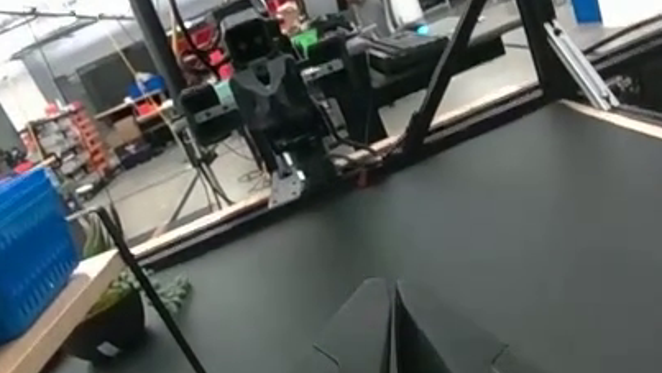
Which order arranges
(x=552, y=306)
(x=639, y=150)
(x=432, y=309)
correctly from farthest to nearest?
(x=639, y=150)
(x=552, y=306)
(x=432, y=309)

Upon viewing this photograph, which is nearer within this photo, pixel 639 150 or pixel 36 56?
pixel 639 150

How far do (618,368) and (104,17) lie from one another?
14.492 feet

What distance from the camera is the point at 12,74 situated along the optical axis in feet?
13.150

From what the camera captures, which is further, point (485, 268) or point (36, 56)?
point (36, 56)

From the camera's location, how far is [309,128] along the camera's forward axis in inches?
29.84

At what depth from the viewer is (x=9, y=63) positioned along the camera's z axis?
13.070 ft

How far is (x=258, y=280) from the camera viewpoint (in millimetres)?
511

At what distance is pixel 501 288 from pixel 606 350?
88 millimetres

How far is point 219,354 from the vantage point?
418 millimetres

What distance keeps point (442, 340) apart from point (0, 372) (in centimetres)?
28.7

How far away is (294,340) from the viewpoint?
0.389m

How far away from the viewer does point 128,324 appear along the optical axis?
1.749 ft

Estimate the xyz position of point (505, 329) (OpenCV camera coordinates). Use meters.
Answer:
(0.103, 0.085, 0.309)

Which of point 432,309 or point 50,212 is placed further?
point 50,212

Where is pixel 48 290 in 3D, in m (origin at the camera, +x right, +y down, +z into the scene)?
(-0.189, 0.070, 0.357)

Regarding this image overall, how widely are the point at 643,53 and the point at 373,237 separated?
1.681 feet

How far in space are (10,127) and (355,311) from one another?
4.686 meters

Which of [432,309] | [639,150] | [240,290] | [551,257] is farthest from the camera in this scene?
[240,290]

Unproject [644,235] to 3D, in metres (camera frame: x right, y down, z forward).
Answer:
(0.202, 0.032, 0.334)

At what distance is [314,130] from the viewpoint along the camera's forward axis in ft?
2.487

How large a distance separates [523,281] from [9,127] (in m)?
4.543

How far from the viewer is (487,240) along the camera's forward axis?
0.411 metres
